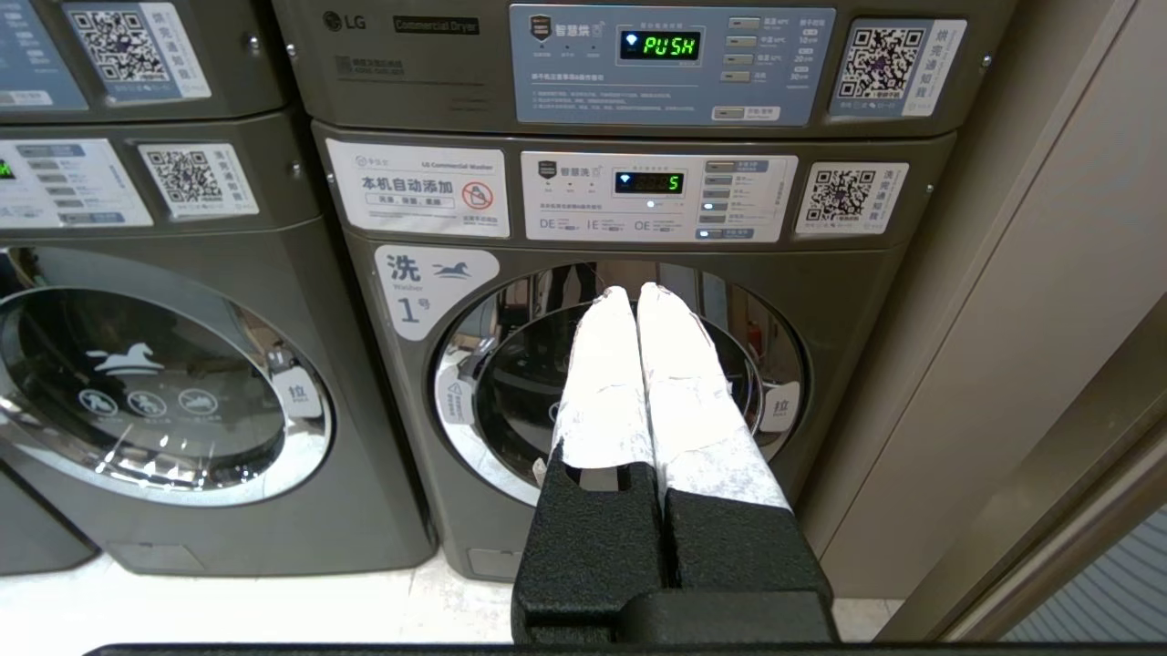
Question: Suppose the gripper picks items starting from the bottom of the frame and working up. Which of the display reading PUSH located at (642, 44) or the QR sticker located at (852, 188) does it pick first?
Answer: the QR sticker

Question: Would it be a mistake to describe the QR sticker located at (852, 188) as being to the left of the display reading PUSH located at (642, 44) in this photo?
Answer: yes

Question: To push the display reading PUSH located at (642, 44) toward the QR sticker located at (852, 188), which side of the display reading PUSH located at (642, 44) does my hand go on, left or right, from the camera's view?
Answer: left

